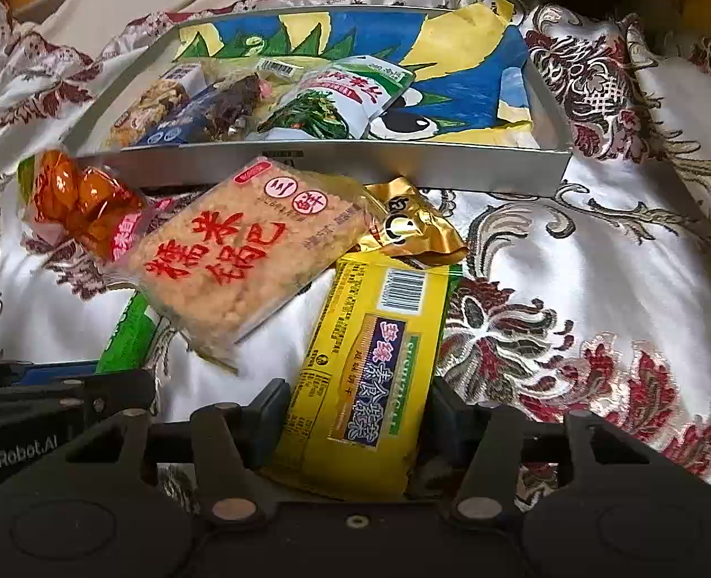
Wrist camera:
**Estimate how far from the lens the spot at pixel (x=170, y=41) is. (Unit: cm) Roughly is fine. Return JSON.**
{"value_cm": 37}

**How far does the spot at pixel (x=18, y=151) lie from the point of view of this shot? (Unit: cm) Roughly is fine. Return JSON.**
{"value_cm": 31}

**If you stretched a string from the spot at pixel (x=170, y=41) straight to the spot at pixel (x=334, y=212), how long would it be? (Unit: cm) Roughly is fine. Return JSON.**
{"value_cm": 36}

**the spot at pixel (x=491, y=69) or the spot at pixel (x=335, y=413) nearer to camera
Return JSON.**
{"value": "spot at pixel (x=335, y=413)"}

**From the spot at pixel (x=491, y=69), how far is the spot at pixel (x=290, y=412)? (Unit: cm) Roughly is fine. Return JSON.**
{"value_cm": 34}

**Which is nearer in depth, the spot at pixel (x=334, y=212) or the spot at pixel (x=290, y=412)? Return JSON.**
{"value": "spot at pixel (x=290, y=412)"}

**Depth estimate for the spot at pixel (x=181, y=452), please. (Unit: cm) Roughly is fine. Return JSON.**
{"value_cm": 8}

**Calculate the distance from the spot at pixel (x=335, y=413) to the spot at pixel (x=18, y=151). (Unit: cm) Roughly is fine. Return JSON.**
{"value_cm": 43}

